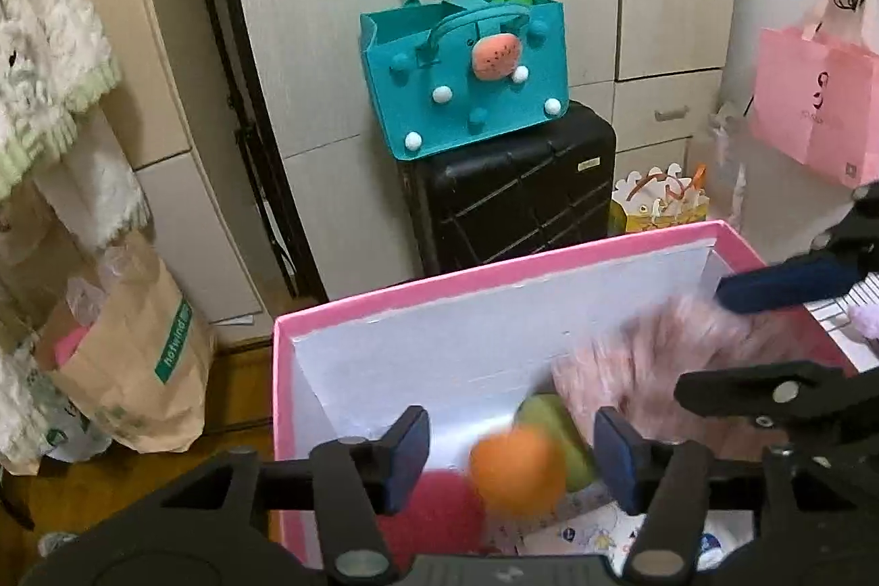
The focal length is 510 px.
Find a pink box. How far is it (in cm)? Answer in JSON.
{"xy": [432, 293], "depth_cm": 19.8}
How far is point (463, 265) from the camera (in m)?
0.834
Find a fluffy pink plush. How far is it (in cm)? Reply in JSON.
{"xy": [642, 355], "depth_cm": 22.9}
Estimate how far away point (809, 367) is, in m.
0.119
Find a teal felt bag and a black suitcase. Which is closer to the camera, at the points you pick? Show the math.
Teal felt bag: at (466, 78), depth ≈ 66.4 cm
Black suitcase: at (513, 194), depth ≈ 78.7 cm
Comparison: 66.4 < 78.7
Closer: teal felt bag
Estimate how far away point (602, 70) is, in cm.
96.5
